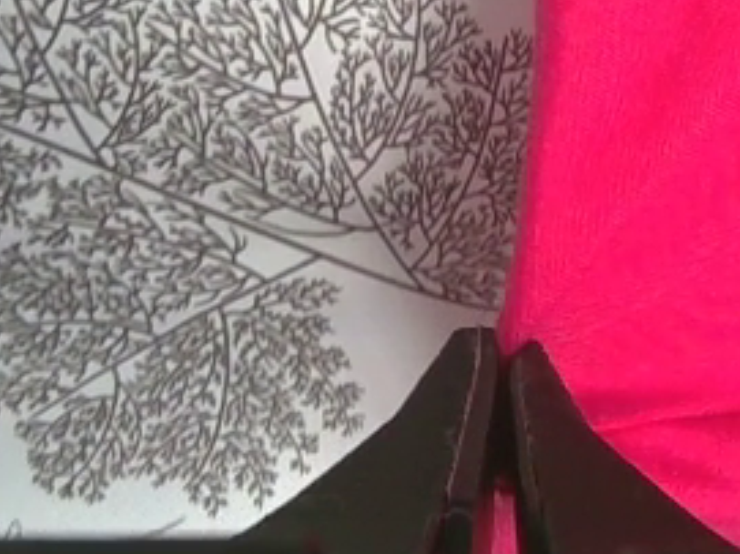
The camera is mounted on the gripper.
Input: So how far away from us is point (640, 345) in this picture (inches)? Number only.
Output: 6.9
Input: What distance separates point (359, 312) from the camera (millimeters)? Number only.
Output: 176
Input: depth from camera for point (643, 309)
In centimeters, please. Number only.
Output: 17.2
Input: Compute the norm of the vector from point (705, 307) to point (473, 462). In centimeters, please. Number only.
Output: 8.8
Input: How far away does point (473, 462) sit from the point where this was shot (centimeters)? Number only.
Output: 9.9
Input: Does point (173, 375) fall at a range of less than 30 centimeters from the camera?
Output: Yes.
